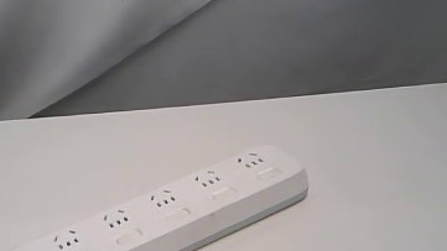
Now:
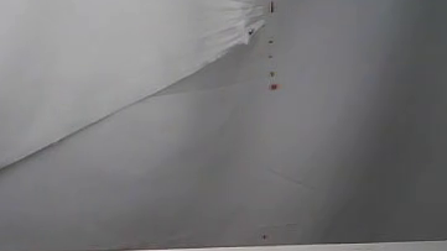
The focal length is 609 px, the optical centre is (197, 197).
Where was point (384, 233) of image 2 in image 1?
out of view
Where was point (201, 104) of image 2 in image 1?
out of view
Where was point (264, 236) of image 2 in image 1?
out of view
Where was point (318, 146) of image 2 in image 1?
out of view
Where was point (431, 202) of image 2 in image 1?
out of view
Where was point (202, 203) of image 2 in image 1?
[401, 36]
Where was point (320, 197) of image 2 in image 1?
out of view
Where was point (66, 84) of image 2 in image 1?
out of view
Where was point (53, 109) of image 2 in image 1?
out of view
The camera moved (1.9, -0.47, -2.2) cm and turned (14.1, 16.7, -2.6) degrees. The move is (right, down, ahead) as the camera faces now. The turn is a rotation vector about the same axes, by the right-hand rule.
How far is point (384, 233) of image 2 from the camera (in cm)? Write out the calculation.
In image 1: out of view, so can't triangulate
Depth by eye ≈ 99.6 cm
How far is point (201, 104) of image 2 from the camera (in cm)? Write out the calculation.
In image 1: out of view, so can't triangulate
Depth by eye ≈ 93.2 cm
